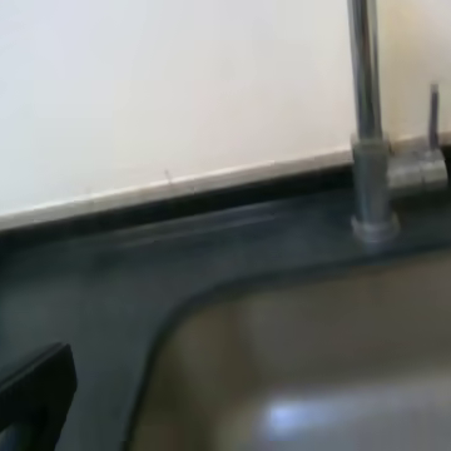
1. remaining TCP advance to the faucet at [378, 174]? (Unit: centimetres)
25.5 cm
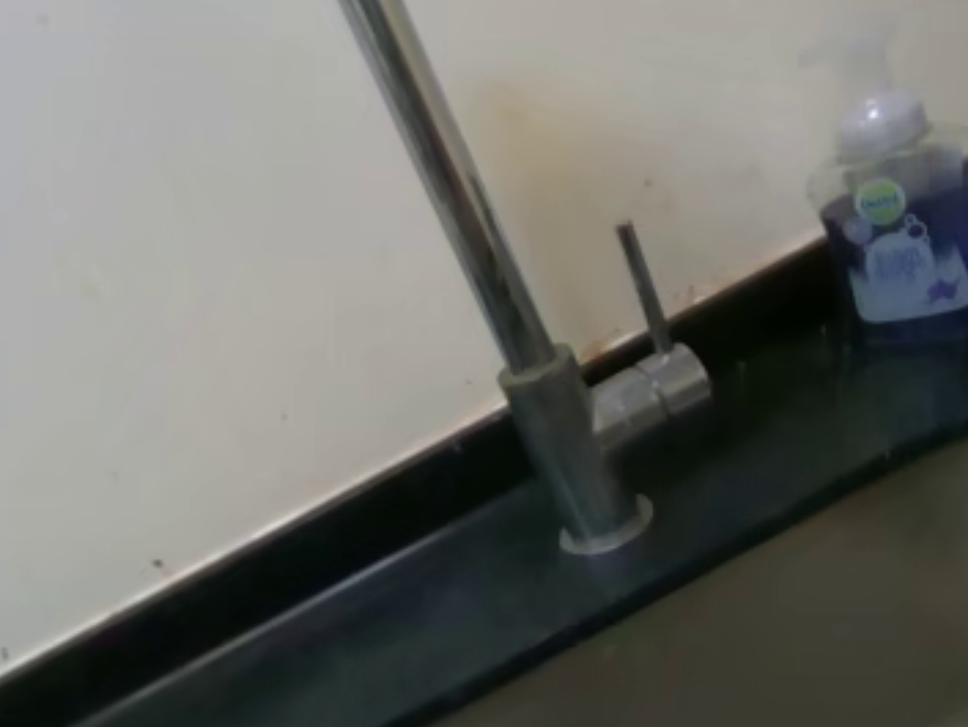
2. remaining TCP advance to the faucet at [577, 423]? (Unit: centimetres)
20.5 cm
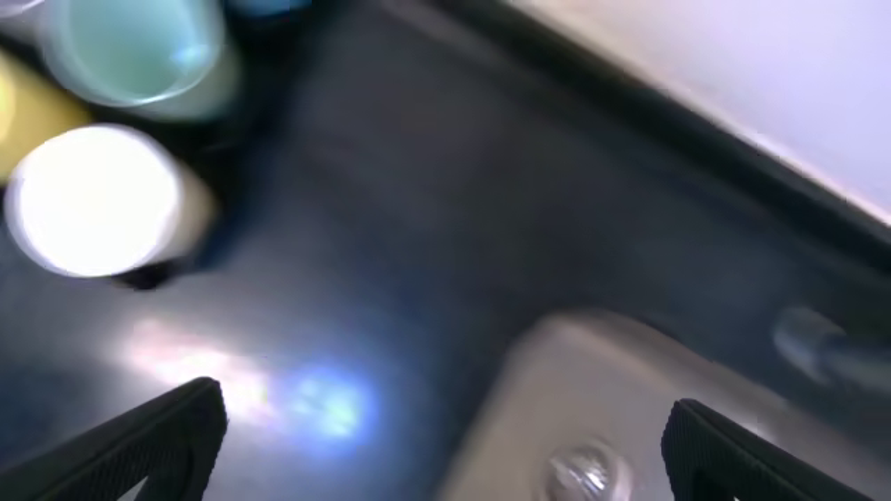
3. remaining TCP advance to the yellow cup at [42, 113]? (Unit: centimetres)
14.9 cm
